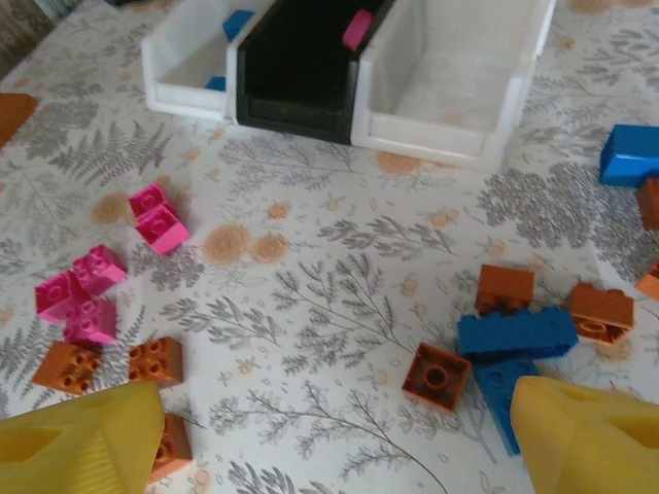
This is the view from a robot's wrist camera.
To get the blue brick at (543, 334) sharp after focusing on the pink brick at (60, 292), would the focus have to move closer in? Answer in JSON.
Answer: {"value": "yes"}
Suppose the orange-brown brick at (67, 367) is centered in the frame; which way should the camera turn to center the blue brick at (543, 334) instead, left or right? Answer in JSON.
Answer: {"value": "right"}
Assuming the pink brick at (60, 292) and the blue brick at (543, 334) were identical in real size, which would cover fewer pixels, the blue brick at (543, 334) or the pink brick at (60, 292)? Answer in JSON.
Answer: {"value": "the pink brick"}
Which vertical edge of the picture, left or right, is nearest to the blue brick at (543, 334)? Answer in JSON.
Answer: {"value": "right"}
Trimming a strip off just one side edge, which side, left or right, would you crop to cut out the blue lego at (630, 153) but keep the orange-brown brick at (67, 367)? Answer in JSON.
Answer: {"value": "right"}
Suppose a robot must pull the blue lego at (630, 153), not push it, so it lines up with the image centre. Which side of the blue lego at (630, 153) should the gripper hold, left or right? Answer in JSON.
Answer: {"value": "left"}
